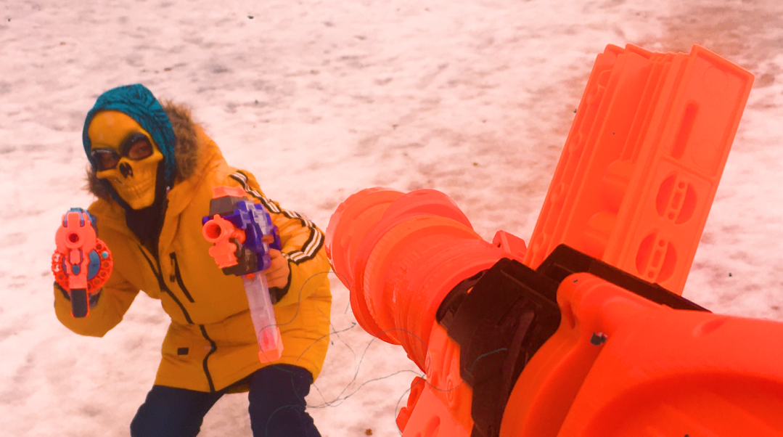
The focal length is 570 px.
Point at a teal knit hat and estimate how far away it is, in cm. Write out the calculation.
Position in the image: (142, 116)
Endpoints: (104, 92), (175, 165)
Apparent size = sqrt((175 - 104)^2 + (165 - 92)^2) = 102 px
Real size ≈ 23.0 cm
Distance from the camera = focal length * real size / apparent size = 570 * 23.0 / 102 = 128.5 cm
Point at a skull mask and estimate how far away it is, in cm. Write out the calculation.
Position in the image: (125, 157)
Endpoints: (101, 110), (149, 205)
Apparent size = sqrt((149 - 101)^2 + (205 - 110)^2) = 106 px
Real size ≈ 23.7 cm
Distance from the camera = focal length * real size / apparent size = 570 * 23.7 / 106 = 127.4 cm
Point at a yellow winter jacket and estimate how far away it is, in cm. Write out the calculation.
Position in the image: (203, 284)
Endpoints: (92, 176), (318, 374)
Apparent size = sqrt((318 - 92)^2 + (374 - 176)^2) = 300 px
Real size ≈ 76.0 cm
Distance from the camera = focal length * real size / apparent size = 570 * 76.0 / 300 = 144.4 cm
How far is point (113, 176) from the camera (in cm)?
126.9
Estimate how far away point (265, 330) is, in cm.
127.5
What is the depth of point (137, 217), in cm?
135.7
